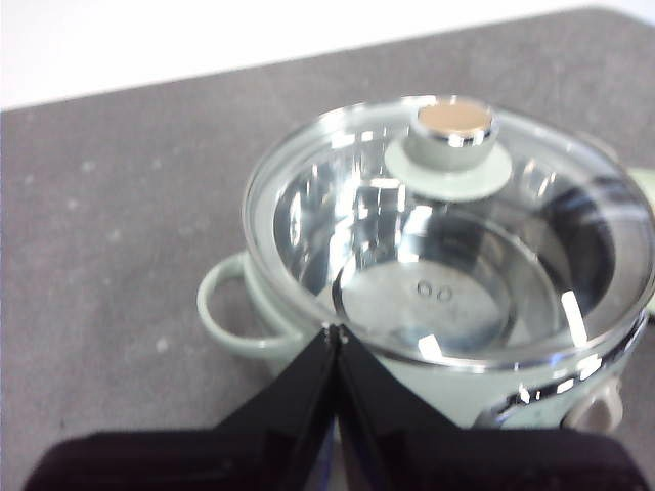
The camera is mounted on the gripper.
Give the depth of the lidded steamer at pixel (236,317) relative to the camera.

0.396m

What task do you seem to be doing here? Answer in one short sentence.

I seem to be reaching toward a lidded pot, perhaps to handle it or its lid.

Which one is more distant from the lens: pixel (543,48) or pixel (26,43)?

pixel (543,48)

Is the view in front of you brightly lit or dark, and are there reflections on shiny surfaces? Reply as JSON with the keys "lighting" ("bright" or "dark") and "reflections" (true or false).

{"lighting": "bright", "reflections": true}

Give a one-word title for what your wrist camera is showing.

Cookware

